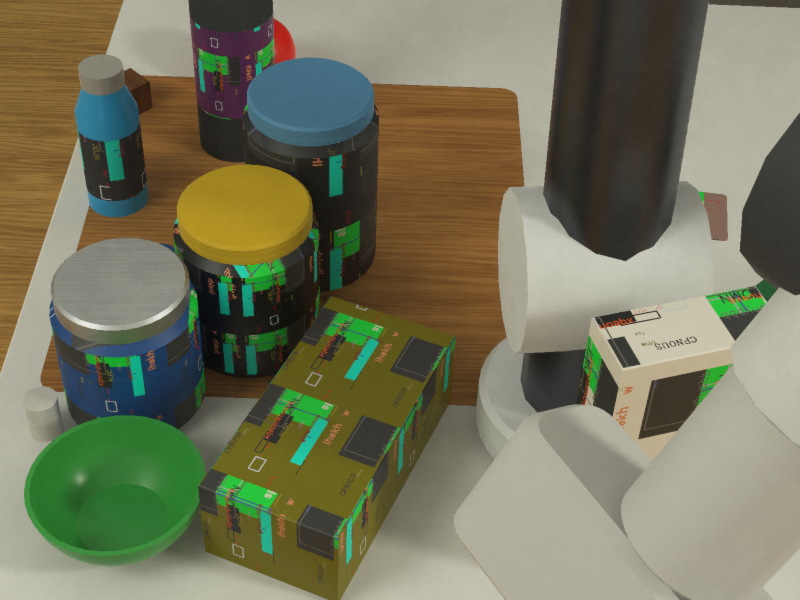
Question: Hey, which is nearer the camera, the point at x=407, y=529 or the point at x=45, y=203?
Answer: The point at x=407, y=529

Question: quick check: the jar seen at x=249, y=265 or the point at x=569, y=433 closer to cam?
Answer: The point at x=569, y=433

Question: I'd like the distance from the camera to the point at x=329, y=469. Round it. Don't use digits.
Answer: Seventy-five centimetres

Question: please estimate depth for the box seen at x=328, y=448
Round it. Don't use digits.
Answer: Seventy-six centimetres

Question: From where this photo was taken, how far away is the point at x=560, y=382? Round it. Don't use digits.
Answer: Seventy-nine centimetres

